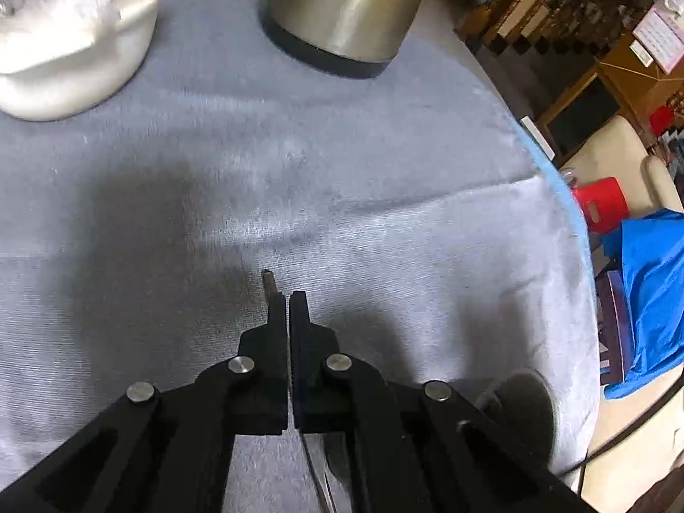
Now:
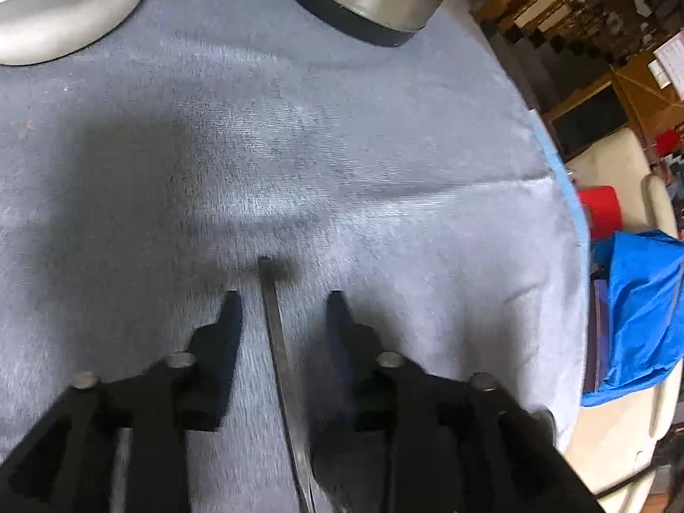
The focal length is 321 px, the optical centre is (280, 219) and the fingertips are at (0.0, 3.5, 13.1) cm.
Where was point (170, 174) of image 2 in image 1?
[180, 207]
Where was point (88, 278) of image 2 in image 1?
[112, 298]
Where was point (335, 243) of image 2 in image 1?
[329, 255]
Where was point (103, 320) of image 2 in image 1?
[126, 334]
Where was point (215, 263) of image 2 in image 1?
[224, 279]
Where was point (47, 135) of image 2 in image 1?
[69, 181]
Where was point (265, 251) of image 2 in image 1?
[267, 265]
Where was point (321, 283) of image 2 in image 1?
[319, 290]
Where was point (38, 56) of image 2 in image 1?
[59, 113]
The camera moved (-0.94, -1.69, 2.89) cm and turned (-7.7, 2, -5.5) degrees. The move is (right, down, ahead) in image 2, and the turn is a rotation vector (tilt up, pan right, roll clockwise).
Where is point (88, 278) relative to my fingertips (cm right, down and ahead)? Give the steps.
Same point in image 1: (112, 298)
Lens distortion: noticeable, but triangulation still works here
With the camera's turn undone = (112, 298) rotated by (7.7, -2, 5.5) degrees = (96, 238)
Shift in y = 238 - 278 = -40 px
Pixels from centre = 238 - 219 = 19 px
Depth = (focal length × move down - pixels from centre × move ahead) / shift = (321 × (-1.69) - 19 × 2.89) / (-40) = (-542.49 - 54.91) / (-40) = -597.4 / (-40) = 14.9 cm
Right of the camera ≈ -10.4 cm
Down from the camera ≈ 3.2 cm
From the fingertips = (right, down, depth) - fingertips = (-10.4, 3.2, 14.9) - (0.0, 3.5, 13.1) = (-10.4, -0.3, 1.8) cm
Between the fingers? no
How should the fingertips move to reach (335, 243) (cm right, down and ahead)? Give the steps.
Same point in image 1: (329, 255)
Lens distortion: small
With the camera's turn undone = (329, 255) rotated by (7.7, -2, 5.5) degrees = (316, 216)
Shift in y = 216 - 243 = -27 px
Pixels from centre = 216 - 219 = -3 px
Depth = (focal length × move down - pixels from centre × move ahead) / shift = (321 × (-1.69) - (-3) × 2.89) / (-27) = (-542.49 - (-8.67)) / (-27) = -533.82 / (-27) = 19.8 cm
Right of the camera = (x - centre x) × depth / focal length = (335 - 280) × 19.8 / 321 = 3.4 cm
Down from the camera = (y - centre y) × depth / focal length = (243 - 219) × 19.8 / 321 = 1.5 cm
From the fingertips = (right, down, depth) - fingertips = (3.4, 1.5, 19.8) - (0.0, 3.5, 13.1) = (3.4, -2.0, 6.7) cm
Between the fingers? no
